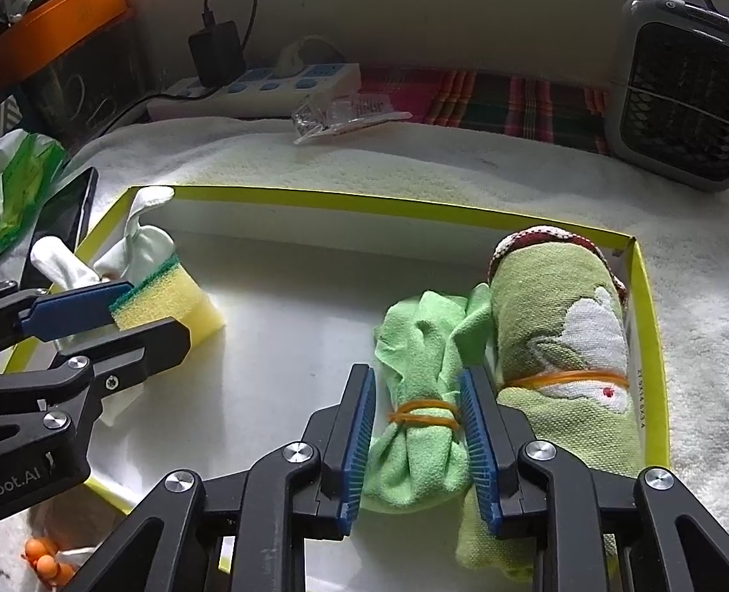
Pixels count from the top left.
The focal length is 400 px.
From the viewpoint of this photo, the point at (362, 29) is 36.3cm away.
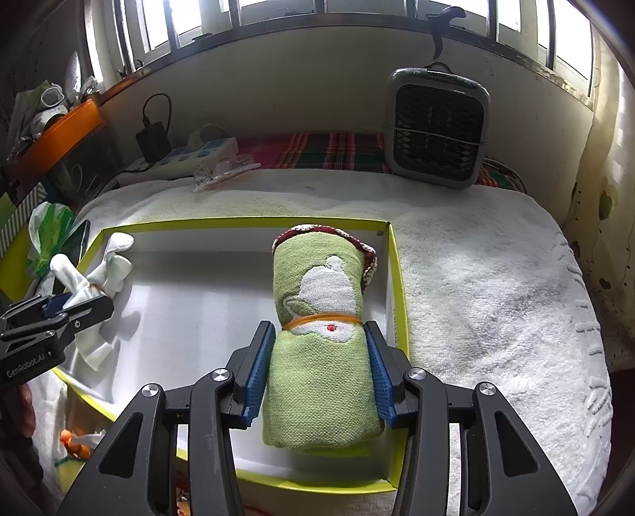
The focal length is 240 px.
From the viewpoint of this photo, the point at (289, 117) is 35.9cm away.
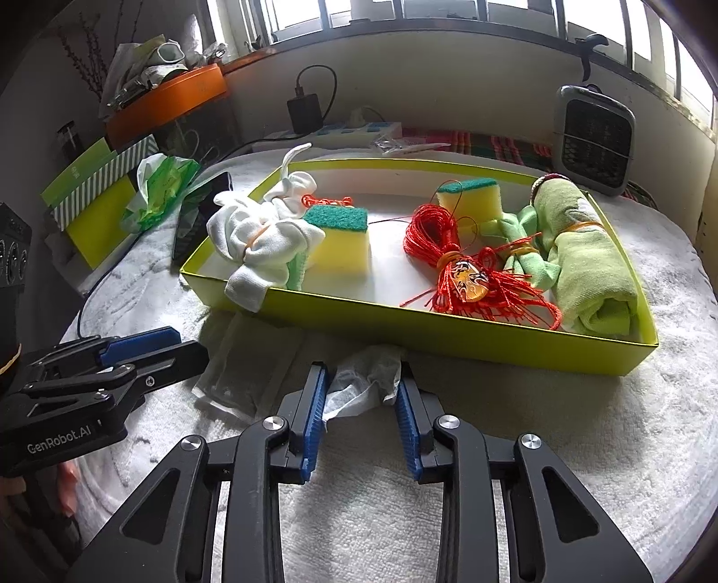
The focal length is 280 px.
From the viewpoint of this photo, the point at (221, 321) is 16.9cm away.
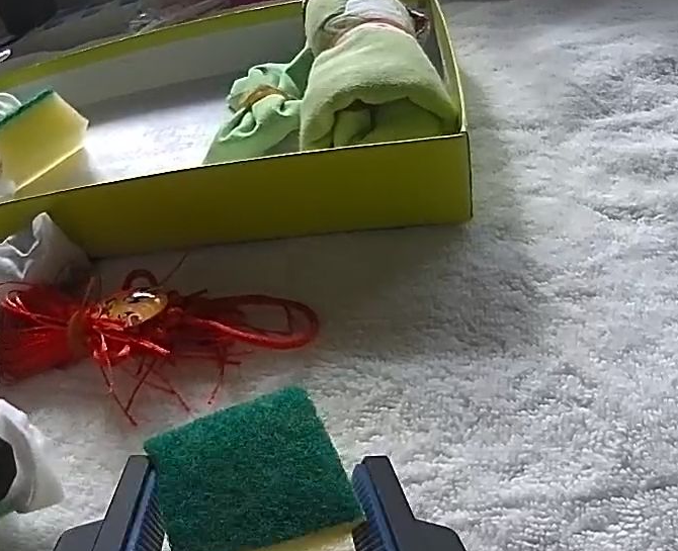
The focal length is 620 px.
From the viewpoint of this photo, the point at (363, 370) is 16.8cm away.
